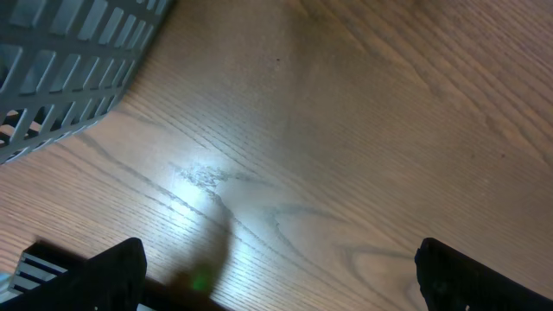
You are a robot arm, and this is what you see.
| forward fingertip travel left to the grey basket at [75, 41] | 100 mm |
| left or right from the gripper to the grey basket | left |
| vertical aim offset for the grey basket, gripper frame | up: 61 mm |
